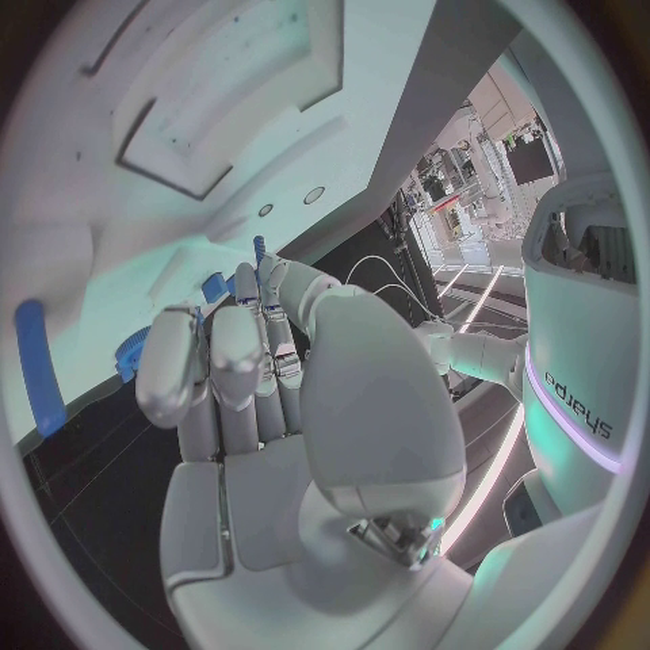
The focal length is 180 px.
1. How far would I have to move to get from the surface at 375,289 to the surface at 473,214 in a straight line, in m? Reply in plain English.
The distance separating the surface at 375,289 and the surface at 473,214 is roughly 3.058 m.
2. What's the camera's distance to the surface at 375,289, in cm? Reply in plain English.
The estimated depth of the surface at 375,289 from the camera is 69.9 cm.
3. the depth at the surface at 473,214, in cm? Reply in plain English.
From where the picture was taken, the surface at 473,214 is about 215.5 cm away.
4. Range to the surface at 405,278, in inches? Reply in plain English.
The camera sees the surface at 405,278 at a depth of 26.5 in.
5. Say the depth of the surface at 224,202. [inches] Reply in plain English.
The camera sees the surface at 224,202 at a depth of 3.6 in.
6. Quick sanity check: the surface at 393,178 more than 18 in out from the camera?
No
